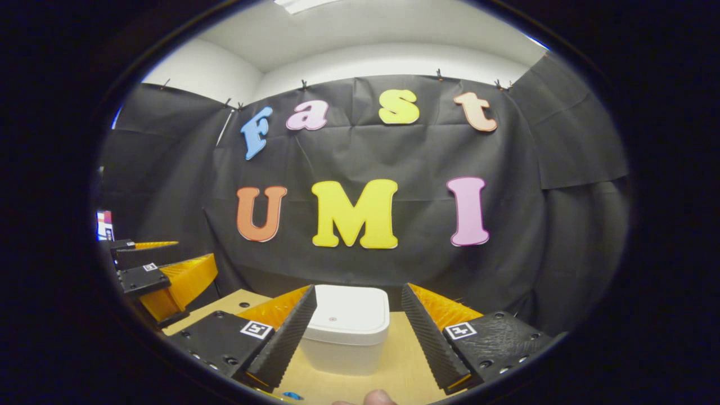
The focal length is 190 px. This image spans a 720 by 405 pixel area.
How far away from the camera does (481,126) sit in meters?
0.601

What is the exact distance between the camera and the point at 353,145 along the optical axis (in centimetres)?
74.2

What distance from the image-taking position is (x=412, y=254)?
25.46 inches

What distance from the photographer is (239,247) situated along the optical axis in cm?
74.7

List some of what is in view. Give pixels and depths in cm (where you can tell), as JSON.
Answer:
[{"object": "closed white bin", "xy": [346, 332], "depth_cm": 24.2}, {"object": "desk", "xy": [405, 366]}]

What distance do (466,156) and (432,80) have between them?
568mm

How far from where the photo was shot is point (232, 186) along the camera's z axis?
80.0 centimetres

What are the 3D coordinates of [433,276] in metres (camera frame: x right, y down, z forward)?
(0.287, 0.302, 0.622)

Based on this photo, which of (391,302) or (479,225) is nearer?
(479,225)

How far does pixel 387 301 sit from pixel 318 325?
17.7 centimetres

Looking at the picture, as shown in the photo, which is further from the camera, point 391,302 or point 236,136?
point 236,136

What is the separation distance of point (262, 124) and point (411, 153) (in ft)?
2.839

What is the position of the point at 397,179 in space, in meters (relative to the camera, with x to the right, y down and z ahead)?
(0.145, -0.132, 0.692)

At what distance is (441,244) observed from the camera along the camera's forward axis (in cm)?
62.5

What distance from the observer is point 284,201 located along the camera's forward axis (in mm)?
755

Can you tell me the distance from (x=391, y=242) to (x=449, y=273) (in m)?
0.289

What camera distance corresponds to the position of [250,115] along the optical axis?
0.859 meters

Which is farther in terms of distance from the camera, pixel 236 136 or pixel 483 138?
pixel 236 136
